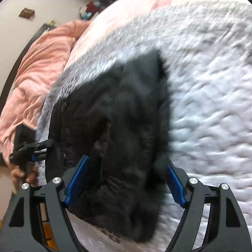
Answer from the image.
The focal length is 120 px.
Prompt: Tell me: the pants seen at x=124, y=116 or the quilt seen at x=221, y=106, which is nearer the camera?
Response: Pretty sure it's the quilt.

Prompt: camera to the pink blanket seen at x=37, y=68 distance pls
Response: Around 62.4 centimetres.

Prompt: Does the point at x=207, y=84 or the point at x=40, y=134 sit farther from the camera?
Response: It's the point at x=40, y=134.

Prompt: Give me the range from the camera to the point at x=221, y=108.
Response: It's 9.4 centimetres away.

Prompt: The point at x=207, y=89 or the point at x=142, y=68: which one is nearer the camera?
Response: The point at x=207, y=89 is nearer.

